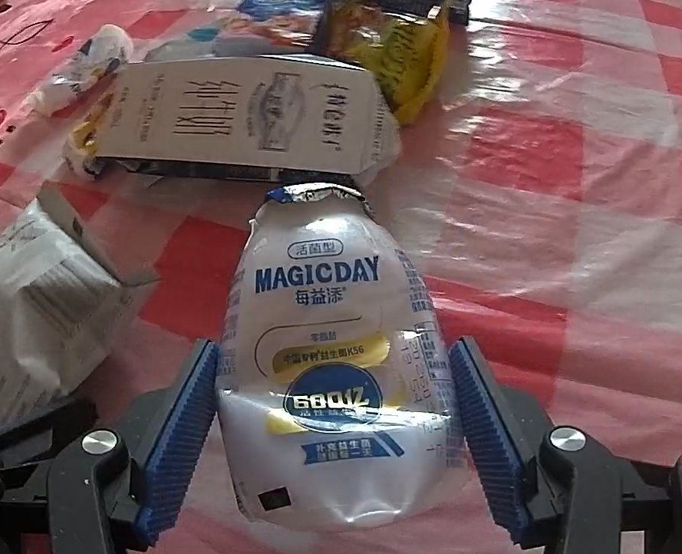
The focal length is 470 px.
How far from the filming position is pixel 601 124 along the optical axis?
0.214m

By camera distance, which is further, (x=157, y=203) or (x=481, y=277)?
(x=157, y=203)

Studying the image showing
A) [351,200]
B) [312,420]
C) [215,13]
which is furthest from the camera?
[215,13]

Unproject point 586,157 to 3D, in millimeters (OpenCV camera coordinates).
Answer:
(119, -55, 202)

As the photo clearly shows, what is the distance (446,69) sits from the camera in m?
0.258

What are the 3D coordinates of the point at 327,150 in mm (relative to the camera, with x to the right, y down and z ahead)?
(-6, -53, 194)

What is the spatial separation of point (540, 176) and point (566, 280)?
0.057m

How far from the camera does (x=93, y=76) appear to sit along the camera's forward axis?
30.1 cm

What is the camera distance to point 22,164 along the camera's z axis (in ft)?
0.898

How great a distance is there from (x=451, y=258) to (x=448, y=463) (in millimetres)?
97

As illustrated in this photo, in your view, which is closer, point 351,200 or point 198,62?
point 351,200

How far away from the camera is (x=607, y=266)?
0.550 feet

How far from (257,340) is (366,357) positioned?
0.027m

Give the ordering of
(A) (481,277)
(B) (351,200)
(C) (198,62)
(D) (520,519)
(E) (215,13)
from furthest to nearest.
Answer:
(E) (215,13) > (C) (198,62) > (A) (481,277) > (B) (351,200) > (D) (520,519)

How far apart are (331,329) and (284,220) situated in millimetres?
36

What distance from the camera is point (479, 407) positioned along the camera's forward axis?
9.5cm

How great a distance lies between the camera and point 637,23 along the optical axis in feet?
0.897

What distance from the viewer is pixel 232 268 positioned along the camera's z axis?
195 mm

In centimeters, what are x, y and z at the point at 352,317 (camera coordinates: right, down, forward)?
(0.3, 1.0, 11.7)

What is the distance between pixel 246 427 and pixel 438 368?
0.047 meters

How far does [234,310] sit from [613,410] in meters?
0.126

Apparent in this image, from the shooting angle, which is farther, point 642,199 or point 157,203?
point 157,203

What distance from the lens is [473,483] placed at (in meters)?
0.133
